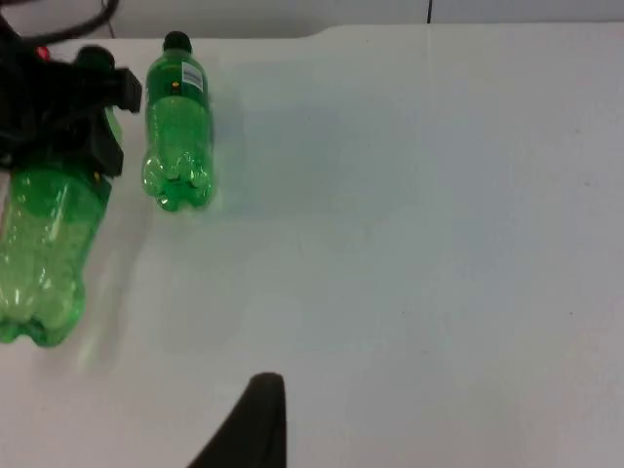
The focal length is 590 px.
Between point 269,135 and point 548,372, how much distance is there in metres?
0.349

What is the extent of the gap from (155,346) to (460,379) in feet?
0.751

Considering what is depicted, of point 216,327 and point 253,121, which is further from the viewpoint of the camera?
point 253,121

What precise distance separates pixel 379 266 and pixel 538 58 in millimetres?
360

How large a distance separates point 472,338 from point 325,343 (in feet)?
0.365

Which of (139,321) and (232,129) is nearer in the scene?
(139,321)

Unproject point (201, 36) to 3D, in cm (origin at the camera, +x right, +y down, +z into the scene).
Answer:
(-13.9, -27.2, 75.7)

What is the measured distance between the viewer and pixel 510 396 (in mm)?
421

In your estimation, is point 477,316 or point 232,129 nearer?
point 477,316

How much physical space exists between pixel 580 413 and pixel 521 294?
102 millimetres

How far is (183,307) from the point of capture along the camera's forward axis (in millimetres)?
478

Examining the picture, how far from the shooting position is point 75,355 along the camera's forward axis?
454mm

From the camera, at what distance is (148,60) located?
0.701m

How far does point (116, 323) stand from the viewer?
0.471 metres

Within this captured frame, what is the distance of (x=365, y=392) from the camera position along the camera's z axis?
425 mm

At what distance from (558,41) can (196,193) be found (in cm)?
47.1

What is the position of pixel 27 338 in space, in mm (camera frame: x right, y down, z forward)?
(-219, 68, 465)

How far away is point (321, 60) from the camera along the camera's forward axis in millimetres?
694

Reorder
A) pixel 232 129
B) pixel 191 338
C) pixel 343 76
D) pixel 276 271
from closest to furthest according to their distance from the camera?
pixel 191 338, pixel 276 271, pixel 232 129, pixel 343 76

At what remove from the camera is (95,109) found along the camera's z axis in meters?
0.358

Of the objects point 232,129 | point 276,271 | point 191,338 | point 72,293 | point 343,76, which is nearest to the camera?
point 72,293

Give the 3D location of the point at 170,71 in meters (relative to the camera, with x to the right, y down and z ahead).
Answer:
(-0.137, -0.175, 0.582)

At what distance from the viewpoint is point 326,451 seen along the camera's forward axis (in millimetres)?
399
